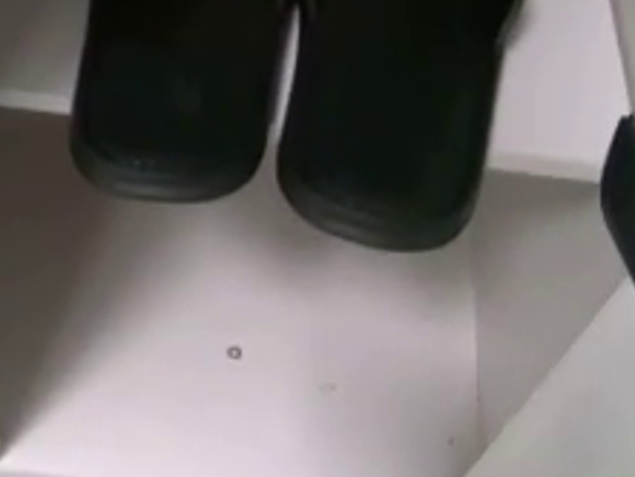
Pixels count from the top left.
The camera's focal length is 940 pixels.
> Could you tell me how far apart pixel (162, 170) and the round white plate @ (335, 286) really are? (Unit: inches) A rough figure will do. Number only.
round white plate not found
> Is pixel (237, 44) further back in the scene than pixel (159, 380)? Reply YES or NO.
NO
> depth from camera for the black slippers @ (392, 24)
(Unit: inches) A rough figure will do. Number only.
13
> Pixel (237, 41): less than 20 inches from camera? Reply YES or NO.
YES
